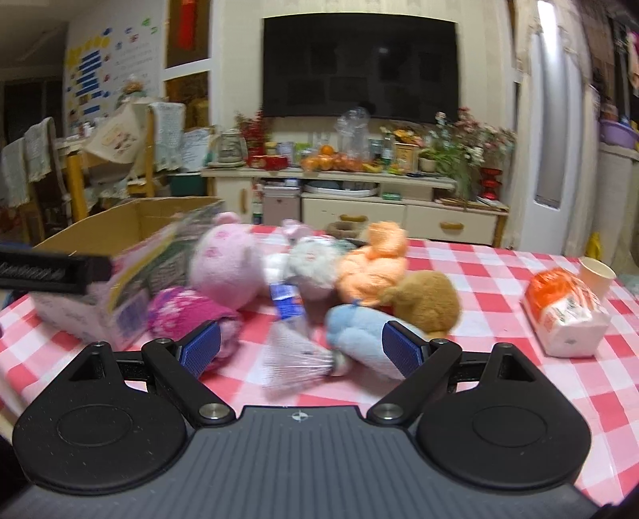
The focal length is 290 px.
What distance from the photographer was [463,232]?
1285 mm

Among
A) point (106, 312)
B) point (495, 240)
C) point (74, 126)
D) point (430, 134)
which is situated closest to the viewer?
point (106, 312)

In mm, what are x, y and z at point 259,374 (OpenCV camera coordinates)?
(-39, 104, 238)

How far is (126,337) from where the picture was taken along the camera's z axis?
23.1 centimetres

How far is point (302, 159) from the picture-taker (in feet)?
4.68

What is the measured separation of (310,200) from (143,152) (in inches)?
38.43

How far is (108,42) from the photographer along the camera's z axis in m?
1.61

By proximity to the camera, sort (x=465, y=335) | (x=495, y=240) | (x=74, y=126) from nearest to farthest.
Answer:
(x=465, y=335) → (x=495, y=240) → (x=74, y=126)

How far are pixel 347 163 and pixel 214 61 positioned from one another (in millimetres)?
1109

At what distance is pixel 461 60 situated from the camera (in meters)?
1.19

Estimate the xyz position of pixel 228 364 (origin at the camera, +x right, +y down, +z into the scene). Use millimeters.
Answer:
(-68, 100, 248)

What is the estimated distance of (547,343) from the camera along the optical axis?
0.698 ft

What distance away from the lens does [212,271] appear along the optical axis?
0.872 feet

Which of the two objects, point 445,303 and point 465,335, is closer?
point 445,303

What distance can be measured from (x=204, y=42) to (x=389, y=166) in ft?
4.66

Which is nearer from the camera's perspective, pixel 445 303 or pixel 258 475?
pixel 258 475

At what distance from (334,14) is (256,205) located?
1.17m

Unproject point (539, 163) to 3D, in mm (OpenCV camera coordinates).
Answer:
(1088, -416, 1008)

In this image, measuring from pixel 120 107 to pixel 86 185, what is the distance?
1.763 ft

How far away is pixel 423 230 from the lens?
1336 millimetres

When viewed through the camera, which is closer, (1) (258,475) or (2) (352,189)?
(1) (258,475)

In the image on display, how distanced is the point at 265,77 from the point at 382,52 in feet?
2.18

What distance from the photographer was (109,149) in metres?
1.27
